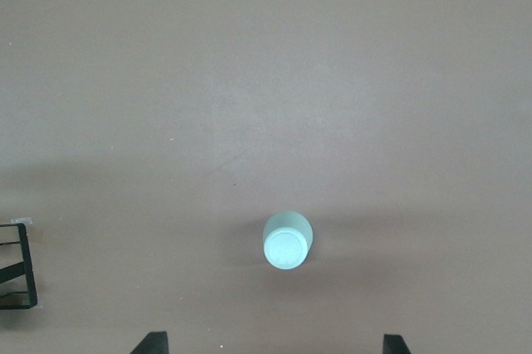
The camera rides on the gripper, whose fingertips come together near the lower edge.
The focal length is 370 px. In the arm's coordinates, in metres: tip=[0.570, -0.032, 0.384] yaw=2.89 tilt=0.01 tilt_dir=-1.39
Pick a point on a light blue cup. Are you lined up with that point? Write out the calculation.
Light blue cup: pixel (287, 230)
Spot straight below the gripper: (293, 231)
Offset right in the image ≈ -0.008 m
Offset up in the image ≈ 0.001 m
Image right, in the arm's axes = (cos(yaw), sin(yaw)) = (cos(2.89), sin(2.89)) = (-0.969, 0.249)
Image up, in the arm's axes = (-sin(yaw), cos(yaw)) = (-0.249, -0.969)
Move = offset right × image right + offset up × image up = -0.008 × (-0.969, 0.249) + 0.001 × (-0.249, -0.969) = (0.008, -0.003) m
New position = tip + move = (0.570, -0.032) + (0.008, -0.003) = (0.578, -0.035) m
Distance to move = √(0.008² + (-0.003)²) = 0.009 m
Lined up (within 0.02 m)? 0.009 < 0.02, so yes
